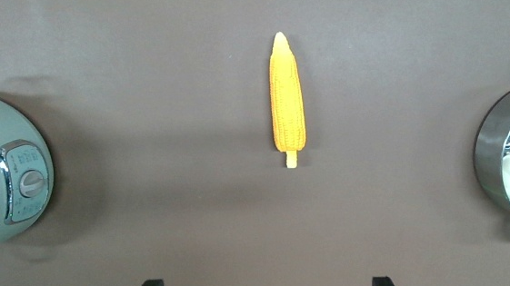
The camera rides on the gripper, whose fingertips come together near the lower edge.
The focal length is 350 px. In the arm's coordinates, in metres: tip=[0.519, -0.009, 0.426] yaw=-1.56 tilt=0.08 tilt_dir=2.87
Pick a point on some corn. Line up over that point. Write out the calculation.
Corn: pixel (286, 104)
Going straight down, the gripper lands at: (289, 144)
Gap right in the picture ≈ -0.003 m
Gap up in the picture ≈ 0.061 m
Picture right, in the arm's axes = (cos(yaw), sin(yaw)) = (cos(-1.56), sin(-1.56)) = (0.011, -1.000)
Picture up, in the arm's axes = (-sin(yaw), cos(yaw)) = (1.000, 0.011)
Move = gap right × picture right + gap up × picture up = -0.003 × (0.011, -1.000) + 0.061 × (1.000, 0.011) = (0.061, 0.004) m
New position = tip + move = (0.519, -0.009) + (0.061, 0.004) = (0.580, -0.005) m
Length of the move = √(0.061² + 0.004²) = 0.061 m
Lined up to begin with (within 0.02 m)? 0.061 ≥ 0.02, so no
